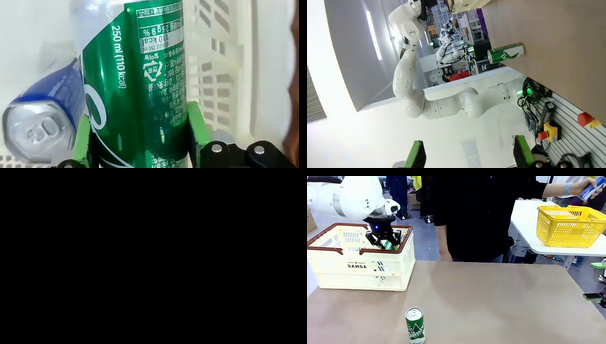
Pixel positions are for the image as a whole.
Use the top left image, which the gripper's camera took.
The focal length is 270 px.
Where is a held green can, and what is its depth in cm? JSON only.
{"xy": [138, 87], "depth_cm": 11.0}
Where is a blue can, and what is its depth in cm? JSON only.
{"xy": [48, 109], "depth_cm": 16.7}
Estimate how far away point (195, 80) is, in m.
0.27
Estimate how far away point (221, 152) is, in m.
0.10
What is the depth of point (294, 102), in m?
0.10
